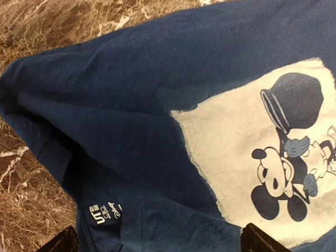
Taken left-right from the claw, the neck label at 101,211 is located 58 mm left.
The forward offset of the neck label at 101,211 from the gripper's fingertips along the tool axis is 72 mm.
